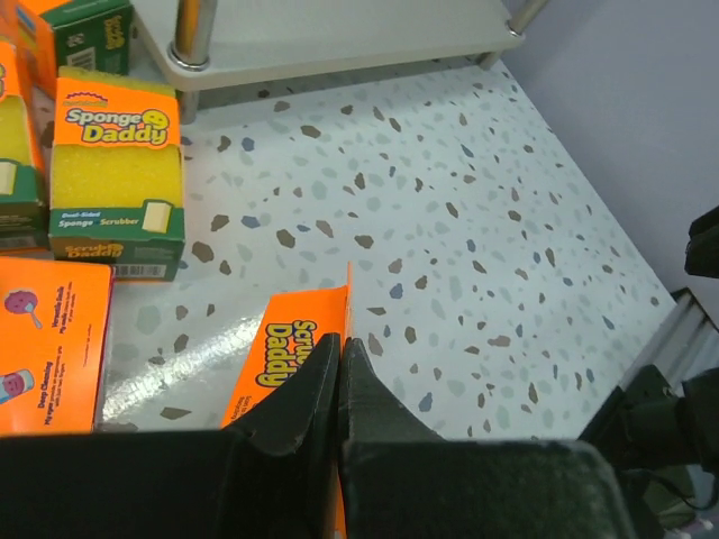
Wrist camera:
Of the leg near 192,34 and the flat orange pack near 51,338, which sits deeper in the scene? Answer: The leg.
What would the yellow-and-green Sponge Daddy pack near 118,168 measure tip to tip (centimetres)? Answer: 12.8 centimetres.
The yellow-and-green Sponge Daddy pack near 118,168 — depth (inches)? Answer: 10.5 inches.
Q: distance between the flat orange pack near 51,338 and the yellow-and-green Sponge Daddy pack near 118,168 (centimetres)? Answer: 10.6 centimetres.
